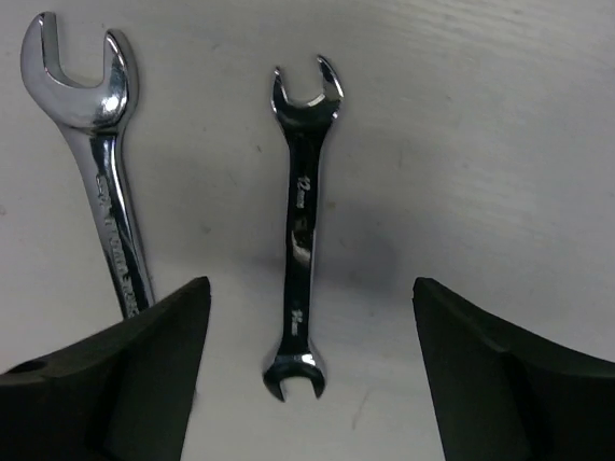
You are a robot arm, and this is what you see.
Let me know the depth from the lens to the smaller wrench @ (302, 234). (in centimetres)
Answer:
approx. 16.3cm
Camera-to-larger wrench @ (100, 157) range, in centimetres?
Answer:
approx. 15.8cm
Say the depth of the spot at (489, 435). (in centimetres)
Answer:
approx. 8.5cm
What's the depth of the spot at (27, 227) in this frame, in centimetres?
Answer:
approx. 17.7cm
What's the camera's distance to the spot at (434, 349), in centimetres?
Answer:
approx. 12.3cm
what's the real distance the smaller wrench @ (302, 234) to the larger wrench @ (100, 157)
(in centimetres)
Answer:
approx. 8.0cm
